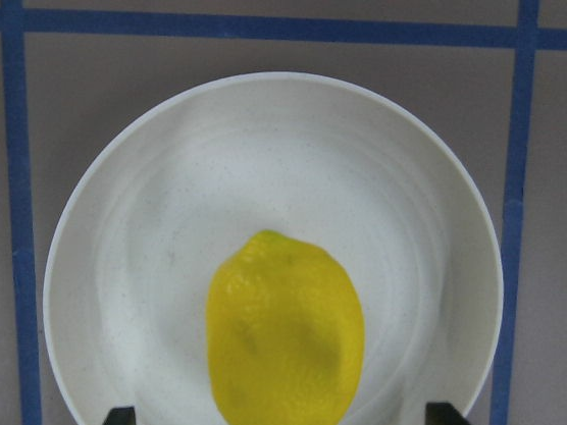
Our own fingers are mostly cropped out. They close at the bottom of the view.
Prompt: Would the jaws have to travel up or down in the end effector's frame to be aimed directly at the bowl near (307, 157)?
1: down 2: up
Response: 2

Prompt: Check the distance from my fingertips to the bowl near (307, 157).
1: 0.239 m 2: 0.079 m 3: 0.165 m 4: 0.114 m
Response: 4

